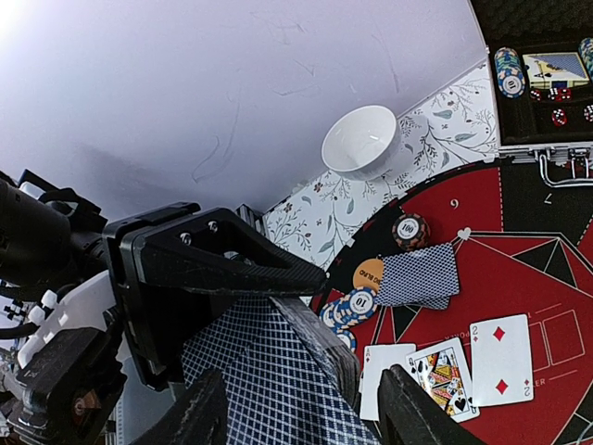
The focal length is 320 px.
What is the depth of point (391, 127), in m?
0.403
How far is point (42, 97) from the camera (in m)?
0.372
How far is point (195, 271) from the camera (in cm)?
12.1
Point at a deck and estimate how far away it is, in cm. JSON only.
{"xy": [269, 371], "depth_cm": 10.7}
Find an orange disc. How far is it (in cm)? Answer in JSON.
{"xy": [370, 275], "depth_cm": 37.3}
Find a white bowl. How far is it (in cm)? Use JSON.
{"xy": [361, 141], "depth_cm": 45.1}
